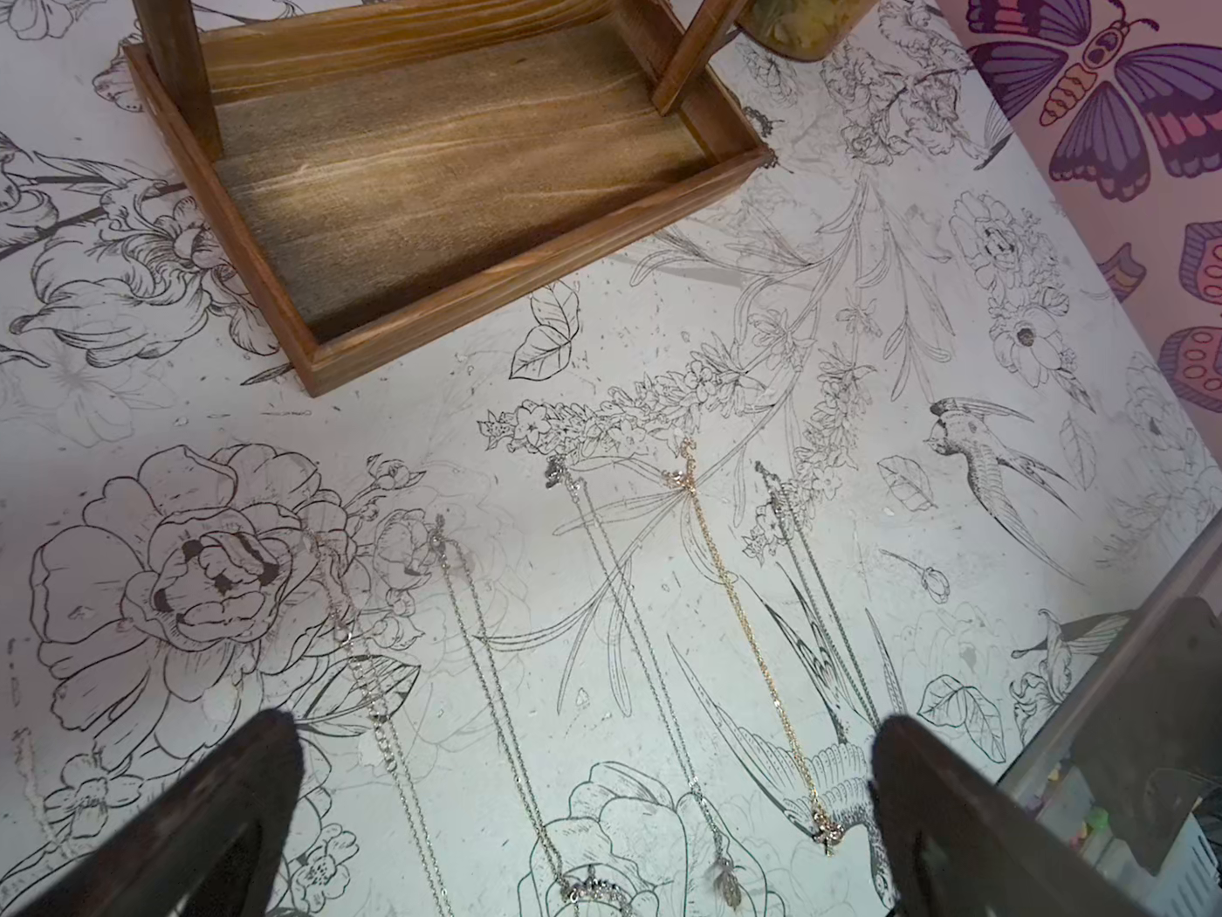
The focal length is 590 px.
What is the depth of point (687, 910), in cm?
25.2
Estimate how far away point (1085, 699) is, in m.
0.377
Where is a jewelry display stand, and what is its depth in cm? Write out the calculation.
Location: (420, 153)
Endpoints: (168, 147), (766, 147)
Size in pixels = 766 - 168 = 598 px
Actual size ≈ 31.8 cm
Depth = focal length · actual size / size in pixels = 590 · 31.8 / 598 = 31.4 cm
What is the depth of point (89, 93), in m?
0.265
